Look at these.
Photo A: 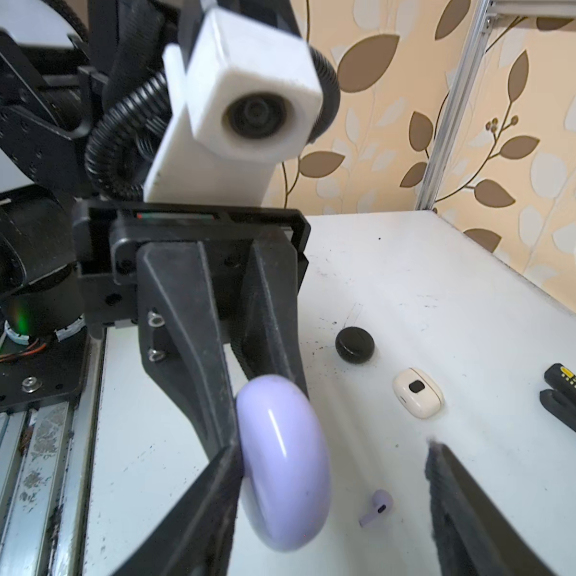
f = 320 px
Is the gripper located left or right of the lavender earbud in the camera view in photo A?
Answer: Left.
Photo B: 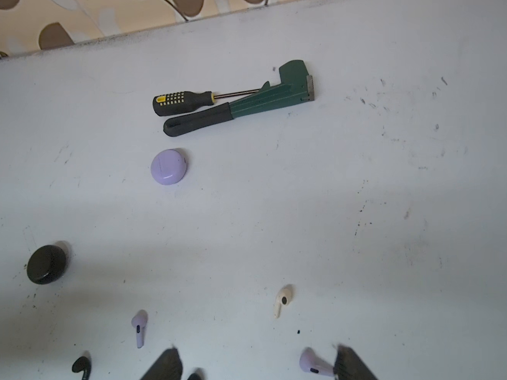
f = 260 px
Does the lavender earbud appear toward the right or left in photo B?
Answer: Left.
